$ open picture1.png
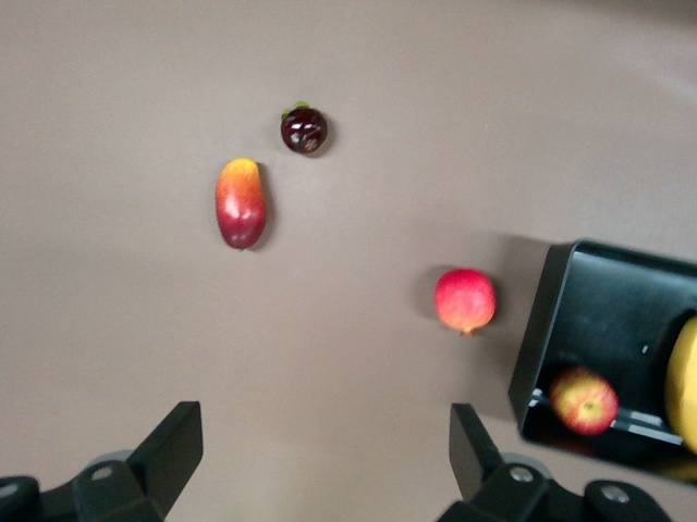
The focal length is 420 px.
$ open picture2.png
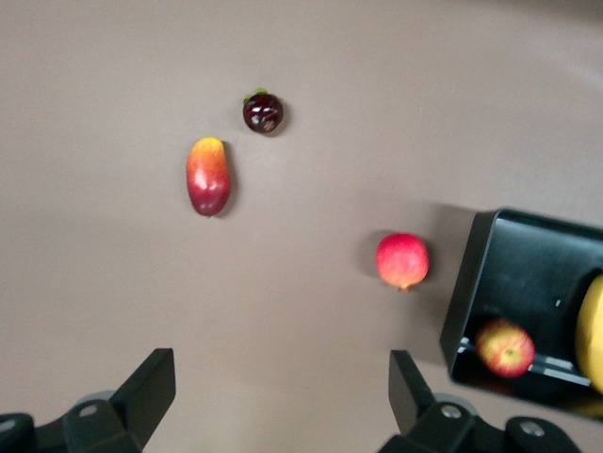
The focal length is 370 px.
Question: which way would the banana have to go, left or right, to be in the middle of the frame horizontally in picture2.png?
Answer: Left

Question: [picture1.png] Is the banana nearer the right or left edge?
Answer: Right

